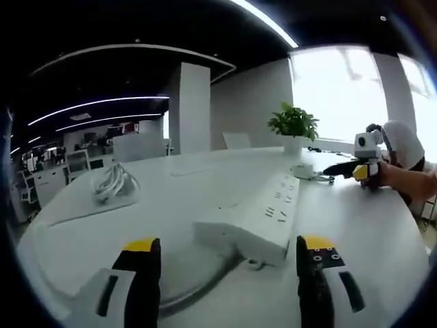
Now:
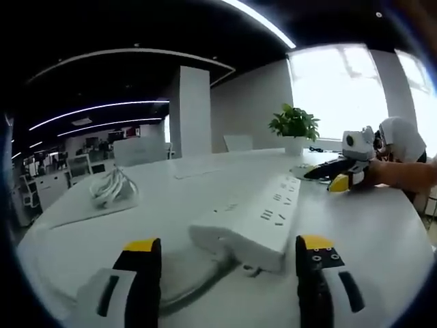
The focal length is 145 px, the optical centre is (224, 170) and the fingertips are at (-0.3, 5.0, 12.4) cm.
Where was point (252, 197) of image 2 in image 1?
[255, 195]
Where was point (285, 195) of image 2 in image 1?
[285, 193]
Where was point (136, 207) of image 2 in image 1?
[138, 203]
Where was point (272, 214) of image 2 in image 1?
[274, 212]
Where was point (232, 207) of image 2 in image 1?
[235, 204]
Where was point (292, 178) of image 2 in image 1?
[291, 177]
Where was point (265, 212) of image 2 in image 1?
[268, 209]
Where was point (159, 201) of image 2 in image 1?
[161, 197]
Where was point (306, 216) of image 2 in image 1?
[306, 215]
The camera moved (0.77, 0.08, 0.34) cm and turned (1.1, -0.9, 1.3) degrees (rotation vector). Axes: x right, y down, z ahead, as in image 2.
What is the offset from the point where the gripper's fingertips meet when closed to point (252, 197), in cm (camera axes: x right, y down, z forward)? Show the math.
Same point in image 1: (255, 195)
Lens distortion: small
Corrected for the turn = (255, 195) rotated by (-1.1, 0.9, -1.3) degrees = (258, 197)
Shift in x = 258 - 252 = 6 px, too small to triangulate
Depth ≈ 17.1 cm
Right of the camera ≈ 3.5 cm
Down from the camera ≈ 3.2 cm
Offset = (right, down, depth) - fingertips = (3.5, 3.2, 17.1) - (-0.3, 5.0, 12.4) = (3.8, -1.8, 4.7) cm
If I closed now, would that point be between the fingertips? no
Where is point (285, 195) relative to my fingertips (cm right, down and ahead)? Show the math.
Same point in image 1: (285, 193)
Lens distortion: small
Corrected for the turn = (285, 193) rotated by (-1.1, 0.9, -1.3) degrees = (288, 195)
Shift in x = 288 - 285 = 3 px, too small to triangulate
Depth ≈ 17.9 cm
Right of the camera ≈ 8.1 cm
Down from the camera ≈ 3.2 cm
Offset = (right, down, depth) - fingertips = (8.1, 3.2, 17.9) - (-0.3, 5.0, 12.4) = (8.4, -1.8, 5.5) cm
If I closed now, would that point be between the fingertips? no
